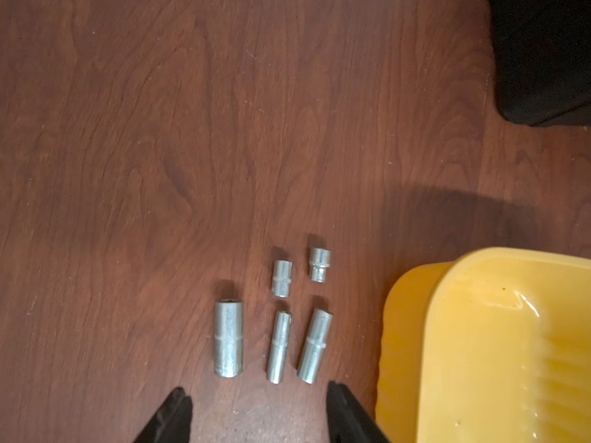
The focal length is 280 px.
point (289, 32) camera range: 23.4 centimetres.
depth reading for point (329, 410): 9.2 centimetres.
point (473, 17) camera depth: 28.0 centimetres.
